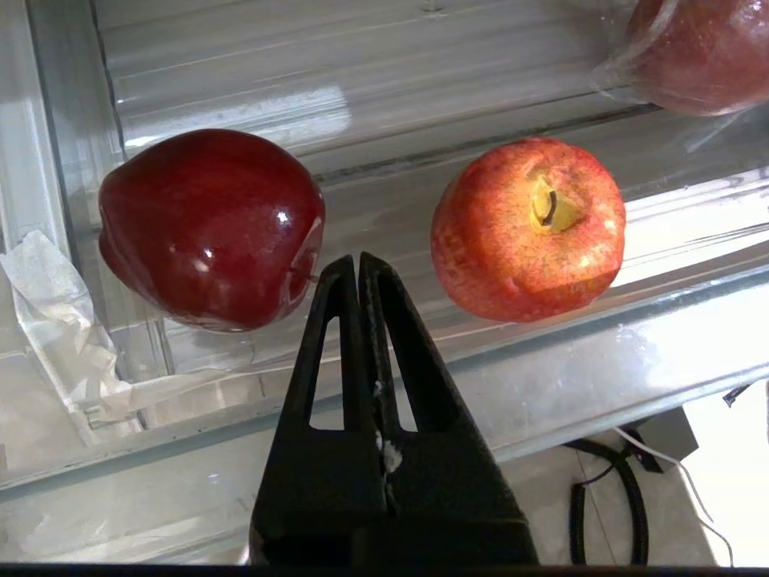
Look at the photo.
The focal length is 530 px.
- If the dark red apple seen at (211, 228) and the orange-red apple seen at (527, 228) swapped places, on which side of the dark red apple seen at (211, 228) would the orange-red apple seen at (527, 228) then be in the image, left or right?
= left
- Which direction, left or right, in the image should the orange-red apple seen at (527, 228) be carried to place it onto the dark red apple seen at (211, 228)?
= left
